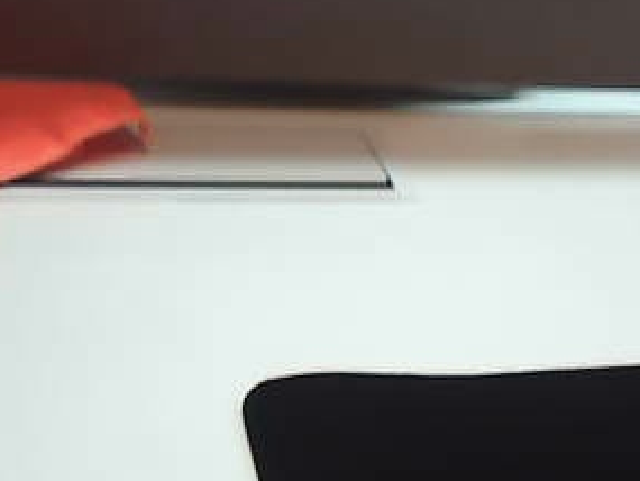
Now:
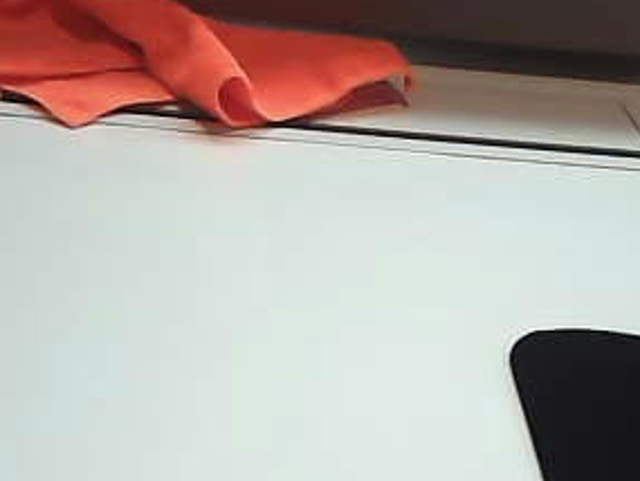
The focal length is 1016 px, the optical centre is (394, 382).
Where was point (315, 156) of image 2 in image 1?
[46, 214]
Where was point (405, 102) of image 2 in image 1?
[142, 148]
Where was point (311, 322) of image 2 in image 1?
[37, 395]
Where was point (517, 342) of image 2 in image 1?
[249, 392]
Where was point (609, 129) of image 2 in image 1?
[349, 160]
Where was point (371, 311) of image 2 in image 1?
[102, 375]
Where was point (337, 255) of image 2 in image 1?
[68, 319]
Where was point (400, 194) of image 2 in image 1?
[136, 247]
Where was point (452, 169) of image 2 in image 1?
[191, 216]
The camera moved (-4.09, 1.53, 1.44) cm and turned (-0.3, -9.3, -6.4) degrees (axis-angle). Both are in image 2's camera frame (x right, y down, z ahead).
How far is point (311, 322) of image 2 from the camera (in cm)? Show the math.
In image 1: (37, 395)
Lens distortion: small
Corrected for the turn = (37, 395) rotated by (0.3, 9.3, 6.4) degrees = (214, 360)
Shift in x = 214 − 311 = -97 px
Pixels from centre = 214 − 394 = -180 px
Depth = (focal length × move right − pixels from centre × move ahead) / shift = (1016 × (-4.09) − (-180) × 1.44) / (-97) = (-4155.44 − (-259.2)) / (-97) = -3896.24 / (-97) = 40.2 cm
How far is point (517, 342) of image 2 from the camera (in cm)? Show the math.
In image 1: (249, 392)
Lens distortion: small
Corrected for the turn = (249, 392) rotated by (0.3, 9.3, 6.4) degrees = (415, 380)
Shift in x = 415 − 517 = -102 px
Pixels from centre = 415 − 394 = 21 px
Depth = (focal length × move right − pixels from centre × move ahead) / shift = (1016 × (-4.09) − 21 × 1.44) / (-102) = (-4155.44 − 30.24) / (-102) = -4185.68 / (-102) = 41.0 cm
